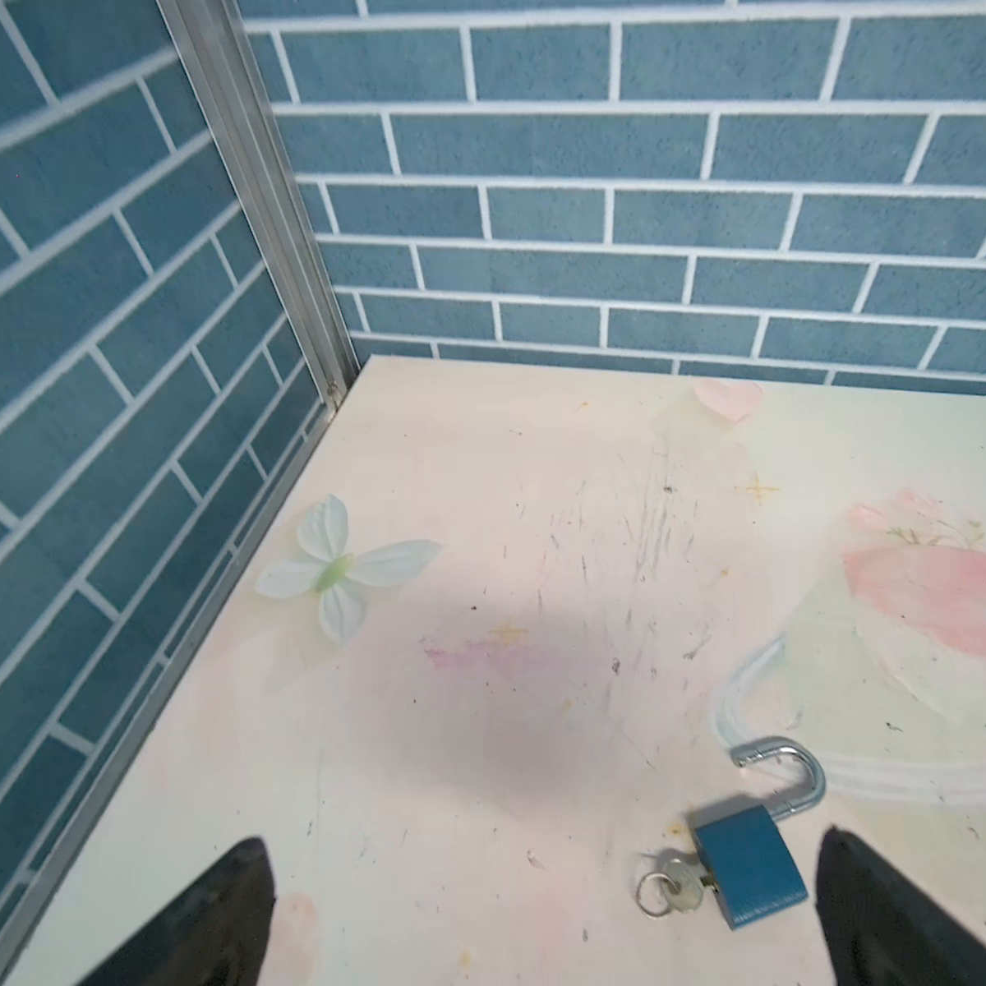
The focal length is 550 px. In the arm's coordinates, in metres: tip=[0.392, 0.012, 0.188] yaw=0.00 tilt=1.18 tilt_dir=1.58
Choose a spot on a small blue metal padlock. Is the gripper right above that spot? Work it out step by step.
Small blue metal padlock: pixel (747, 866)
Going straight down, the gripper lands at: (546, 974)
Offset right in the picture ≈ 0.087 m
Offset up in the picture ≈ 0.032 m
Picture right, in the arm's axes = (cos(yaw), sin(yaw)) = (cos(0.00), sin(0.00)) = (1.000, 0.000)
Picture up, in the arm's axes = (-sin(yaw), cos(yaw)) = (0.000, 1.000)
Move = offset right × picture right + offset up × picture up = 0.087 × (1.000, 0.000) + 0.032 × (0.000, 1.000) = (0.087, 0.032) m
Target = tip + move = (0.392, 0.012) + (0.087, 0.032) = (0.479, 0.044) m
Distance to move = √(0.087² + 0.032²) = 0.093 m
Lined up (within 0.02 m)? 0.093 ≥ 0.02, so no
